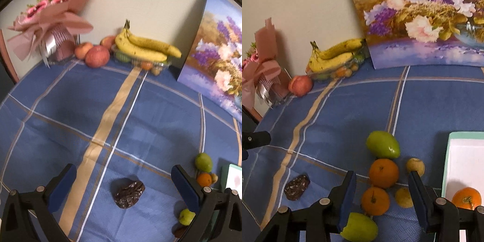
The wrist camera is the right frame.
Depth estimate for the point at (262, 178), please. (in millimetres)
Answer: ~293 mm.
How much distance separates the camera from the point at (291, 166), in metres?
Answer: ~0.27 m.
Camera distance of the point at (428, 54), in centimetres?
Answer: ~30 cm.
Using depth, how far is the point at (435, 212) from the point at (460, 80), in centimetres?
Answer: ~28 cm.
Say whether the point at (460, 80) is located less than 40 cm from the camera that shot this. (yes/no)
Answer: Yes.
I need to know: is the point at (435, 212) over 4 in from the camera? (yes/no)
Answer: No.
